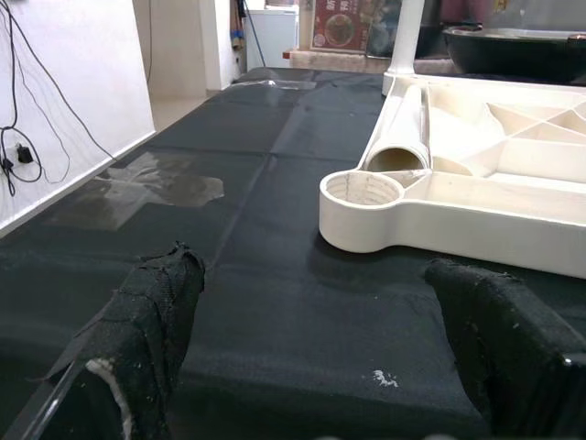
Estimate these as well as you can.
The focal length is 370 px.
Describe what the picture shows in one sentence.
Two black, tape-wrapped gripper fingers reach over a dark-covered table holding a white plastic frame with a loose tube lying in it, with a black pan and boxes in the background and cables along a white wall on the left.
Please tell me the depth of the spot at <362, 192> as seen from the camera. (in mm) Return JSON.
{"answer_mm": 261}
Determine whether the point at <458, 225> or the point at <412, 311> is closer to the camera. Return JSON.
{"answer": "point at <412, 311>"}
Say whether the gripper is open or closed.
Open
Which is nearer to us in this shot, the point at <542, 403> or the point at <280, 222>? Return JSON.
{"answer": "point at <542, 403>"}
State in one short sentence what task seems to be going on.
The gripper seems to be taking apart or putting together a white plastic rack or small table.
